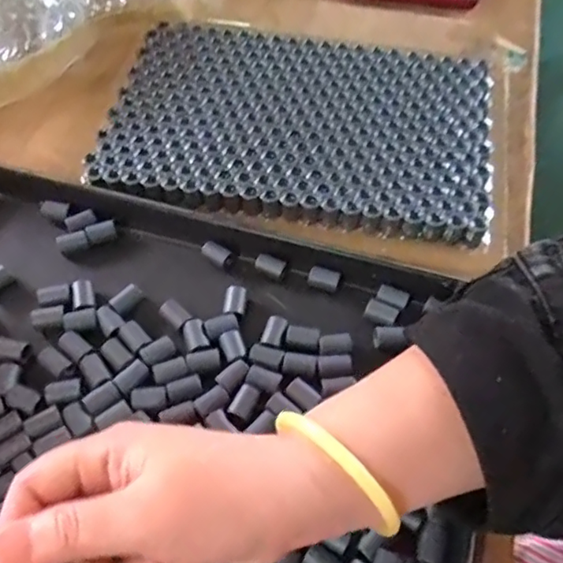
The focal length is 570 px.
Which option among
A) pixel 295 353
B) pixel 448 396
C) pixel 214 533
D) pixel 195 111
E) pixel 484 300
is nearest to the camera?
pixel 214 533

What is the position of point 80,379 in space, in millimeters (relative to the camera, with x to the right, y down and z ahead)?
(-120, 59, 338)

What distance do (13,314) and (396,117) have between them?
0.311 meters

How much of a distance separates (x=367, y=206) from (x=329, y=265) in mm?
49

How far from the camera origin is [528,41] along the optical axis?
0.557m

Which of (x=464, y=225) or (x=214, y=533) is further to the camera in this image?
(x=464, y=225)

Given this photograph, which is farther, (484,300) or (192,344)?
(192,344)

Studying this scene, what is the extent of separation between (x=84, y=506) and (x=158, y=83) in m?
0.348

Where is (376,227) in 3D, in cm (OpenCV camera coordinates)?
(6.7, -3.8, 39.9)

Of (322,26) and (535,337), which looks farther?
(322,26)

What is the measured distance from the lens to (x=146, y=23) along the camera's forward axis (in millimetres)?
489

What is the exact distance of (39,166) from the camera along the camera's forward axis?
0.440 m

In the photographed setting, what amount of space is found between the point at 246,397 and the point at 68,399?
0.341ft

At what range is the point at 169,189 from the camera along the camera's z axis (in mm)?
403

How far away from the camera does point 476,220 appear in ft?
1.255

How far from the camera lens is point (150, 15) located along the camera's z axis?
48.8 cm

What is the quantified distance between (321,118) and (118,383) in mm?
246

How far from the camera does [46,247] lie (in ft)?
1.305

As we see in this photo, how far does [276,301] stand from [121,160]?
0.155m

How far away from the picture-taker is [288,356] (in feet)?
1.134

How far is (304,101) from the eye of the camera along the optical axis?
17.56 inches

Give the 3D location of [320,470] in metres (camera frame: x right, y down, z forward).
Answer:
(0.016, 0.075, 0.226)

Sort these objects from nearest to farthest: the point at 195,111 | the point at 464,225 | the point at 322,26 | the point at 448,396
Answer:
the point at 448,396 < the point at 464,225 < the point at 195,111 < the point at 322,26
